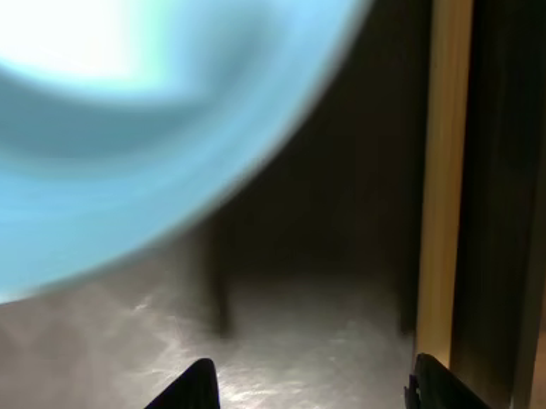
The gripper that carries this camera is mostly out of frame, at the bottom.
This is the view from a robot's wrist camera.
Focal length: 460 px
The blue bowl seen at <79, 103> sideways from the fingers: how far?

5 centimetres left

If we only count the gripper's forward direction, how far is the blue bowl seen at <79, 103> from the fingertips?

3 centimetres

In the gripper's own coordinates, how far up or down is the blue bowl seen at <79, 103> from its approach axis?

5 centimetres up

